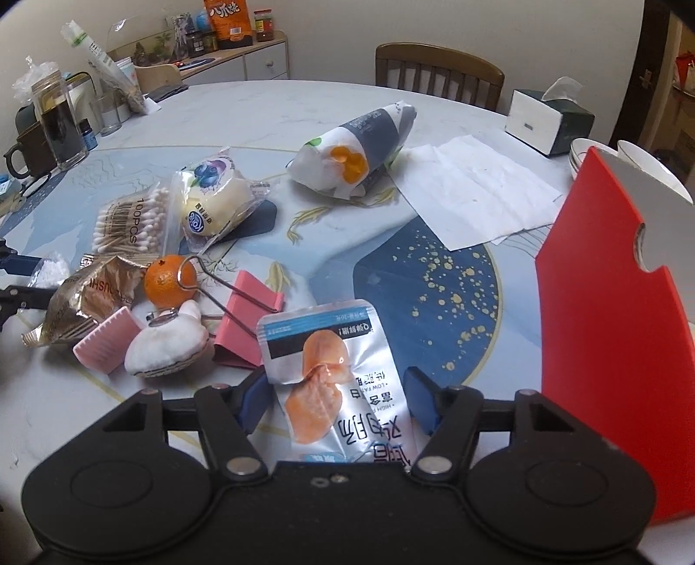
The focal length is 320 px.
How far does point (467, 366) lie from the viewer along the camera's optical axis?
176 millimetres

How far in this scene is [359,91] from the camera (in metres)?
0.481

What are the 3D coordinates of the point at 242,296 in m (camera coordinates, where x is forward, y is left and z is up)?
(0.177, 0.055, 0.000)

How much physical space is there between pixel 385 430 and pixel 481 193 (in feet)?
0.801

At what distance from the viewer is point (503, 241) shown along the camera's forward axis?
0.794 feet

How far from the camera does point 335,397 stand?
0.441 feet

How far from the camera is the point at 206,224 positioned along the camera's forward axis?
0.709 feet

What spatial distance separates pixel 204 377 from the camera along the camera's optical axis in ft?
0.553

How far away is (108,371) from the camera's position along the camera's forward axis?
0.519ft

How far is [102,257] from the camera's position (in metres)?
0.189

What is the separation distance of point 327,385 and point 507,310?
13.8 cm

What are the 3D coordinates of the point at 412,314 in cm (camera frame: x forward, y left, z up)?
(19.8, -4.5, -1.1)

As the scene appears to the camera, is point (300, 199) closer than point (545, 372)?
No

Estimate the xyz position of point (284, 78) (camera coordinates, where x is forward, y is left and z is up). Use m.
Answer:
(1.050, 0.222, 0.858)

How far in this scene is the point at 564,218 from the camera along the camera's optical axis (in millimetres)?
181

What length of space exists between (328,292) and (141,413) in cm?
14.7

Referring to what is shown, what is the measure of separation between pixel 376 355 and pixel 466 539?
0.382ft

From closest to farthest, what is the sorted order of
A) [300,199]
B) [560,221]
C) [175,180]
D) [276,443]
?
[276,443] → [560,221] → [175,180] → [300,199]

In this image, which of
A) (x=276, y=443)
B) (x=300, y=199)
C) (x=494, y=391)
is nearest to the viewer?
(x=276, y=443)

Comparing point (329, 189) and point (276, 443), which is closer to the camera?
point (276, 443)

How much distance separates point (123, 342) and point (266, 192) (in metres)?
0.151

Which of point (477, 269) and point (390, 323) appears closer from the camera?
point (390, 323)

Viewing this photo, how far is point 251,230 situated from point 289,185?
0.227 feet
